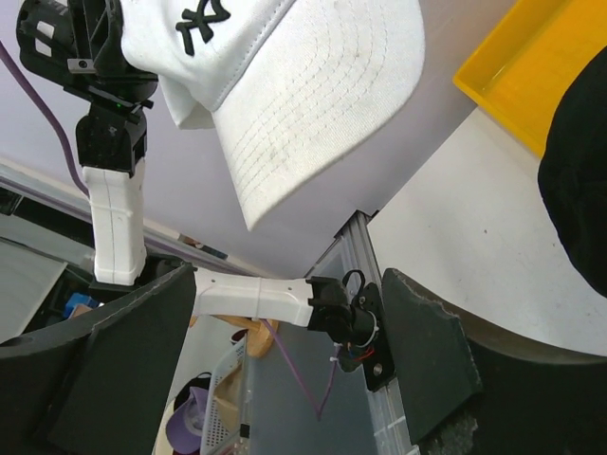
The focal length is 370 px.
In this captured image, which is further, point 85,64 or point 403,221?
point 403,221

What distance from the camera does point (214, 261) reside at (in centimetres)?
93.2

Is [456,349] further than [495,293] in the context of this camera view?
No

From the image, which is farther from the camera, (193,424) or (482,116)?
(193,424)

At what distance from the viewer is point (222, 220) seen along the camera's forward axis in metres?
0.896

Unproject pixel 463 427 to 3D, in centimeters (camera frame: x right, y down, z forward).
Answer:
(3.3, 4.0, 7.5)

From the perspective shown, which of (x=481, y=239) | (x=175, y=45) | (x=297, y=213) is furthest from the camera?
(x=297, y=213)

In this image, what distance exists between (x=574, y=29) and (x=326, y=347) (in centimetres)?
70.0

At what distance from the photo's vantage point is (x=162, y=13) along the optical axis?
0.220 meters

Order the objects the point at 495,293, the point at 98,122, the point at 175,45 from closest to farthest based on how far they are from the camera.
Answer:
the point at 175,45 → the point at 98,122 → the point at 495,293

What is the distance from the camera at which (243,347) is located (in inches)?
47.42

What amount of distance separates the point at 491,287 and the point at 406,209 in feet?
0.936

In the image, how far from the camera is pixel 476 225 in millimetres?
574

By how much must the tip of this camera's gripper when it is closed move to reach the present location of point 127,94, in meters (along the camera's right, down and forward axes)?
(-0.179, -0.163, 0.238)

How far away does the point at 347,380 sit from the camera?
0.681m

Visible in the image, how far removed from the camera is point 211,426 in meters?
1.155

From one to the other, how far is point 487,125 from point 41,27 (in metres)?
0.647

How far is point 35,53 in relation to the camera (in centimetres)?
35.6

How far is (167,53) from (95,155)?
24.2 centimetres

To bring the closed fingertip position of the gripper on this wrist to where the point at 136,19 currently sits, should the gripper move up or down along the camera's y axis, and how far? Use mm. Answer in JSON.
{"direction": "up", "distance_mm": 150}

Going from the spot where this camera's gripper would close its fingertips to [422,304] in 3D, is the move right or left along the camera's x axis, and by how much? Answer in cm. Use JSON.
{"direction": "right", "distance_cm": 3.9}

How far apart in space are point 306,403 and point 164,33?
72.0 centimetres

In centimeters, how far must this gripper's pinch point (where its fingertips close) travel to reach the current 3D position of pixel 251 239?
79.3

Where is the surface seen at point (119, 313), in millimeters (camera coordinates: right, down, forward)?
(-46, 20, 93)

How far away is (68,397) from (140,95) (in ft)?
1.294

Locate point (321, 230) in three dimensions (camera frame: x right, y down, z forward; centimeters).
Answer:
(4.5, -0.6, 92.6)

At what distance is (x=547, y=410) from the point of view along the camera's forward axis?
5.4 cm
